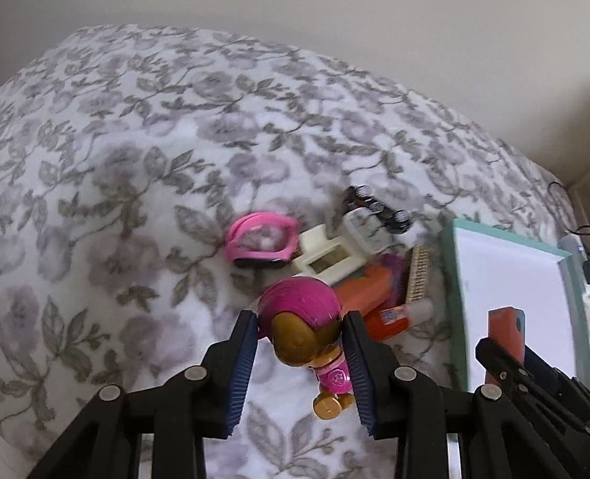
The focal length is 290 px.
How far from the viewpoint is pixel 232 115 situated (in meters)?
0.32

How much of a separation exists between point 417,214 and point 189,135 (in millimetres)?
275

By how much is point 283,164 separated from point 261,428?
0.26 metres

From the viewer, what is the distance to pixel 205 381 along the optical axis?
70 millimetres

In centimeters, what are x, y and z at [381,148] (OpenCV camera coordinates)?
(11.2, -11.7, 35.3)

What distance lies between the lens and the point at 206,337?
0.21 meters

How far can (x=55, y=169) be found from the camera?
25.2 centimetres

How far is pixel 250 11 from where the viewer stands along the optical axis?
428 millimetres

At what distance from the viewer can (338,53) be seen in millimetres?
464

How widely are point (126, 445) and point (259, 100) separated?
39.2 centimetres

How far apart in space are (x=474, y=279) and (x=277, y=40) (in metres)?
0.52

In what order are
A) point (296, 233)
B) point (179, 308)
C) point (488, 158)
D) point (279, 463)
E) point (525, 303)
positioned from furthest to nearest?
point (488, 158)
point (525, 303)
point (296, 233)
point (179, 308)
point (279, 463)

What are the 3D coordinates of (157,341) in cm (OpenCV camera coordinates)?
(-10.7, 8.0, 20.1)

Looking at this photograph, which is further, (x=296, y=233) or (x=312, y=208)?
(x=312, y=208)

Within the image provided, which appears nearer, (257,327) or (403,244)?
(257,327)

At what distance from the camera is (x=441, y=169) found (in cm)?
36.5

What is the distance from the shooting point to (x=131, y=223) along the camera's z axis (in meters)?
0.24

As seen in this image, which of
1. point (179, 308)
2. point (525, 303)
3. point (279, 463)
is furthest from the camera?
point (525, 303)

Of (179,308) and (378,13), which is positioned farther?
(378,13)

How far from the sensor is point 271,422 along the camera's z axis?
19.0 cm

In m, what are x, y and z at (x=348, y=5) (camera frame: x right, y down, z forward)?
(0.094, -0.414, 0.391)

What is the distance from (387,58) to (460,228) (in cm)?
35.4

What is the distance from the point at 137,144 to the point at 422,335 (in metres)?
0.36
